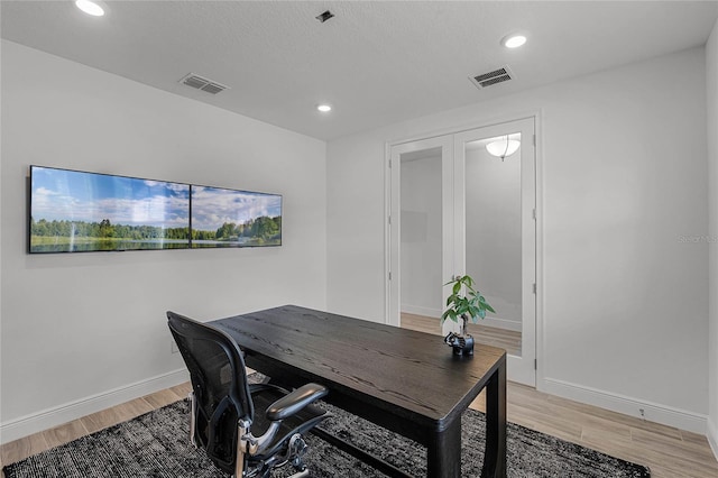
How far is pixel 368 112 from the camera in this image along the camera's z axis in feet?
12.1

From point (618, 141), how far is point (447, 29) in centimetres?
166

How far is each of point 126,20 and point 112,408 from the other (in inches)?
110

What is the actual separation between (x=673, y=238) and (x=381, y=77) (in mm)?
2529

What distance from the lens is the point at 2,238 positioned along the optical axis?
7.42ft

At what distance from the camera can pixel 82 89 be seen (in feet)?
8.50

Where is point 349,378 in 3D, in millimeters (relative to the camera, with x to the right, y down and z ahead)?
(-41, 595, 1449)

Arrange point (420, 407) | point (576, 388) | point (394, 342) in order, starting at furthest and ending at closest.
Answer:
1. point (576, 388)
2. point (394, 342)
3. point (420, 407)

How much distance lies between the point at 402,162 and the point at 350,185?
2.62ft

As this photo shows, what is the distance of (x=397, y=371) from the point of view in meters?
1.52

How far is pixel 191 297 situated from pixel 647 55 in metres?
4.27

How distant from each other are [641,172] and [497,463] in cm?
236

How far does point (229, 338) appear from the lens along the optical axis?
1191mm

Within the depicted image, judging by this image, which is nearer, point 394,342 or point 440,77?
point 394,342

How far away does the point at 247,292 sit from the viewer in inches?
148

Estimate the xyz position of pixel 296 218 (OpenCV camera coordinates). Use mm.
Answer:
(-802, -267, 4379)

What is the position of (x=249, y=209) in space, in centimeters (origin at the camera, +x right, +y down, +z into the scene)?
(-121, -33, 376)

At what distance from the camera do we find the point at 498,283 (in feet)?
10.9

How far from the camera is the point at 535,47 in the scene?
2.40 m

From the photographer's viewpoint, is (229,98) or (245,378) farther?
(229,98)

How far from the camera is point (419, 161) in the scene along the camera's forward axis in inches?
153

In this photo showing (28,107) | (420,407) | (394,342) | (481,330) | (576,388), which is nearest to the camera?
(420,407)

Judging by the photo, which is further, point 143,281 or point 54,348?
point 143,281
